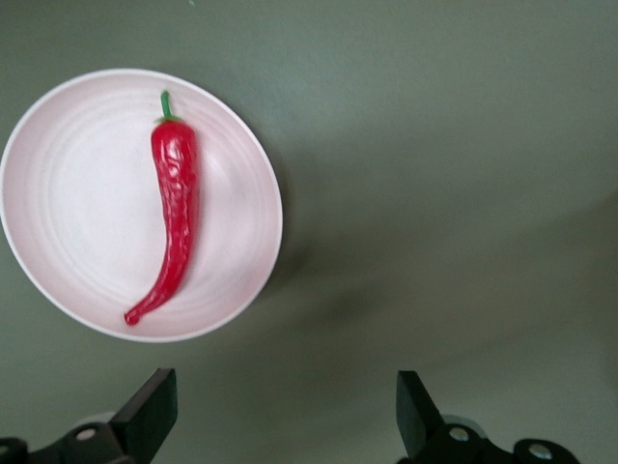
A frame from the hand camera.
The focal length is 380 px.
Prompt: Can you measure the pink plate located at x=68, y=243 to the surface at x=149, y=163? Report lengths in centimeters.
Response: 9.0 centimetres

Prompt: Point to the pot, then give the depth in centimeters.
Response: no pot in this image

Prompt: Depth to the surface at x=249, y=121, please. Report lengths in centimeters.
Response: 28.0 centimetres

